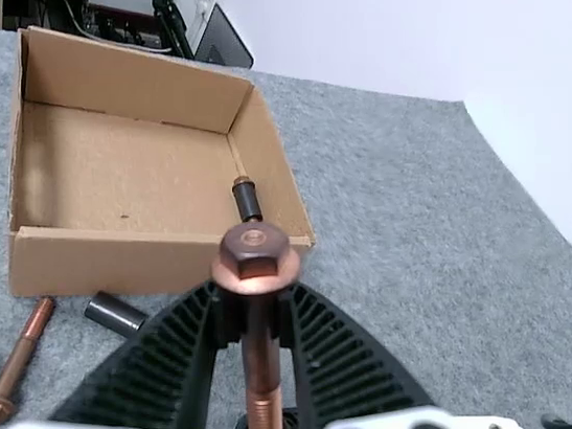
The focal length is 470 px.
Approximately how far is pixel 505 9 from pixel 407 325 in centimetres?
49.1

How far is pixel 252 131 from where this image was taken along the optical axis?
44.7 cm

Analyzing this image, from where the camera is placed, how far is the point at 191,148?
1.503ft

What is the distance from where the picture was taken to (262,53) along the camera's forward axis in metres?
1.109

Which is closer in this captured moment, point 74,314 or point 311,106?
point 74,314

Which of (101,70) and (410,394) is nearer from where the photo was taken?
(410,394)

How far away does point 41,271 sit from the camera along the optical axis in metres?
0.272

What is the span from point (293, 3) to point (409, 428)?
104.5cm

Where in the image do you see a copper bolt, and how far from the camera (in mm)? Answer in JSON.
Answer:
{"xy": [258, 380], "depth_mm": 131}

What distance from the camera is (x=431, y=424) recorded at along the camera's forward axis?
77 mm

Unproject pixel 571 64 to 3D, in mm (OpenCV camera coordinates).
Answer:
(358, -189, 607)

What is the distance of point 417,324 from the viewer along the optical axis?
0.412 metres

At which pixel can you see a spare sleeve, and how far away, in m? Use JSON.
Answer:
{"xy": [116, 313], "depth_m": 0.299}

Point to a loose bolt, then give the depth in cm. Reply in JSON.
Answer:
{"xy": [13, 364], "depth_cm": 26.4}

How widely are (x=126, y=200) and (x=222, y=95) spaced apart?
0.448ft

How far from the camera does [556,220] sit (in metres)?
0.640

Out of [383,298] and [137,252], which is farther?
[383,298]

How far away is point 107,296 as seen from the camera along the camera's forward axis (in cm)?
30.2

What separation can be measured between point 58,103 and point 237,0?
86.8 centimetres

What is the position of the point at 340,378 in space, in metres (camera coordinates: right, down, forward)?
(0.010, 0.031, 0.091)
